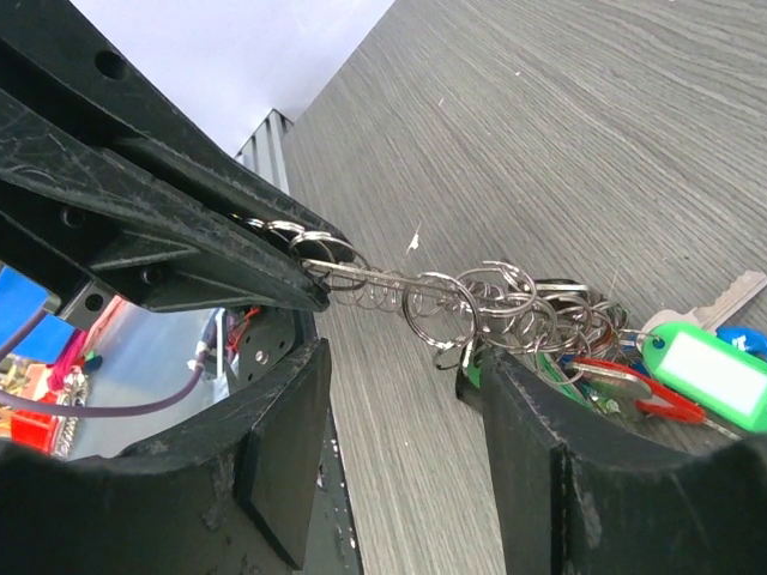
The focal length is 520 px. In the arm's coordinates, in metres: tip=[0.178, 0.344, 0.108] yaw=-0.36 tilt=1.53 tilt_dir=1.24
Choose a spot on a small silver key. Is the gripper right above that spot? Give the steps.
Small silver key: pixel (710, 316)
Going straight down, the gripper lands at: (561, 446)
Offset right in the image ≈ 0.068 m
Offset up in the image ≈ 0.029 m
Image right, in the arm's axes = (cos(yaw), sin(yaw)) = (cos(-0.36), sin(-0.36)) = (0.936, -0.352)
Image up, in the arm's axes = (-sin(yaw), cos(yaw)) = (0.352, 0.936)
Move = offset right × image right + offset up × image up = 0.068 × (0.936, -0.352) + 0.029 × (0.352, 0.936) = (0.074, 0.003) m
Goal = tip + move = (0.178, 0.344) + (0.074, 0.003) = (0.252, 0.347) m
Length of the move = √(0.074² + 0.003²) = 0.074 m
Lined up (within 0.02 m)? 0.074 ≥ 0.02, so no
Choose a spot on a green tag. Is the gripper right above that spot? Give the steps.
Green tag: pixel (696, 364)
Going straight down, the gripper lands at: (561, 446)
Offset right in the image ≈ 0.061 m
Offset up in the image ≈ 0.007 m
Image right, in the arm's axes = (cos(yaw), sin(yaw)) = (cos(-0.36), sin(-0.36)) = (0.936, -0.352)
Image up, in the arm's axes = (-sin(yaw), cos(yaw)) = (0.352, 0.936)
Move = offset right × image right + offset up × image up = 0.061 × (0.936, -0.352) + 0.007 × (0.352, 0.936) = (0.060, -0.015) m
Goal = tip + move = (0.178, 0.344) + (0.060, -0.015) = (0.238, 0.329) m
Length of the move = √(0.060² + (-0.015)²) = 0.062 m
Lined up (within 0.02 m)? 0.062 ≥ 0.02, so no
